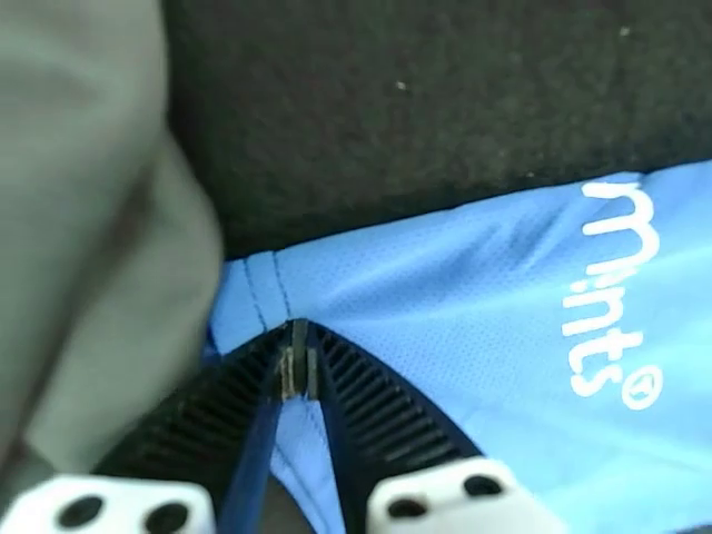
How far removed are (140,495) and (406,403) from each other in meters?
0.049

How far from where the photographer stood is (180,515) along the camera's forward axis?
0.072m

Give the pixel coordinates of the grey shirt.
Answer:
[78,223]

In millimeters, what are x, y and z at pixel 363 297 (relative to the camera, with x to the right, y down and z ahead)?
(2, 9, 133)

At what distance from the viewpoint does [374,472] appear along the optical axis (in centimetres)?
8.3

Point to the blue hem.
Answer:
(446, 322)

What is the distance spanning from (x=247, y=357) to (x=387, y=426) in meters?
0.037

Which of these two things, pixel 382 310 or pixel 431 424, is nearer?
pixel 431 424

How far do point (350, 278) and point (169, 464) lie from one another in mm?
64

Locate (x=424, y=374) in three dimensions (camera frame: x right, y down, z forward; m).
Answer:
(0.019, 0.031, 0.142)

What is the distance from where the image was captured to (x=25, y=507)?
70 millimetres

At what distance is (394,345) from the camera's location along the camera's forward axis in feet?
0.454

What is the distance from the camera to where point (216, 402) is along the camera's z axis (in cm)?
9.8

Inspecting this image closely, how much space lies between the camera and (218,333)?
12.8 cm

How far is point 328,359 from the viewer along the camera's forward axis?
0.113m

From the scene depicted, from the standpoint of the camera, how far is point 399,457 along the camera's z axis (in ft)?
0.281
